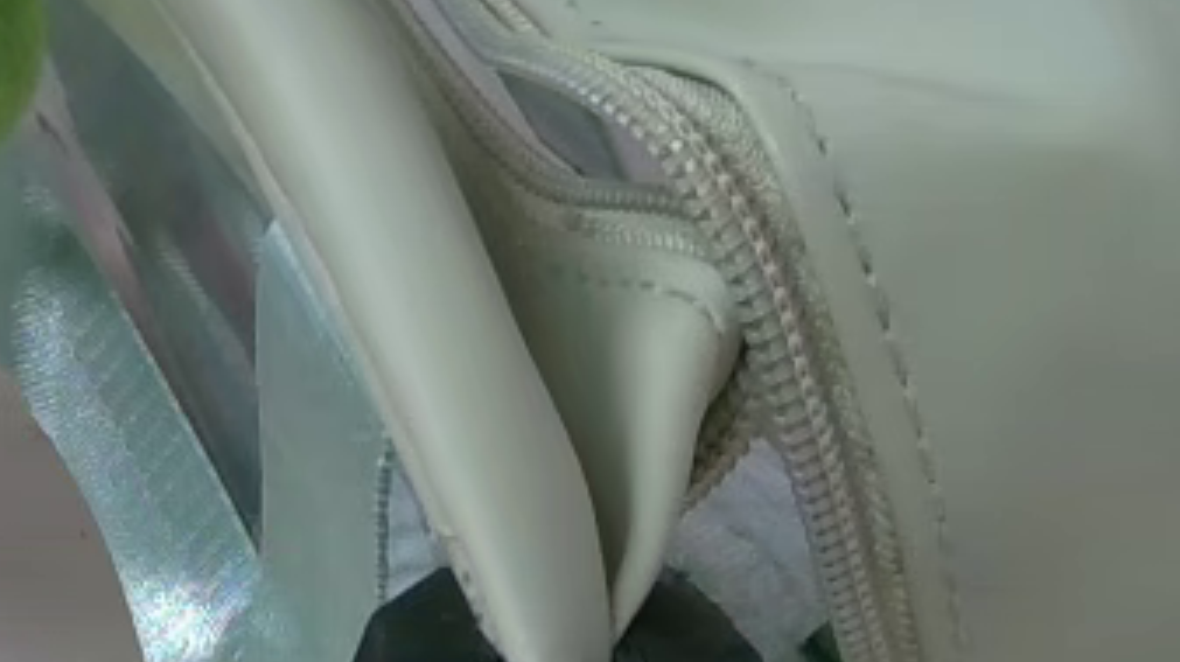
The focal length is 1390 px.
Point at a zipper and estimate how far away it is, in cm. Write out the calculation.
Pixel: (719, 208)
Edges: (546, 225), (731, 98)
Apparent span = √((731 − 546)² + (225 − 98)²) = 224 px
Physical span ≈ 1.3 cm
Distance from the camera = focal length × physical span / apparent span = 1390 × 1.3 / 224 = 8.1 cm
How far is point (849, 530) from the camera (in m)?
0.084
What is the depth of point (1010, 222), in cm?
8.8
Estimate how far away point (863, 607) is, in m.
0.085
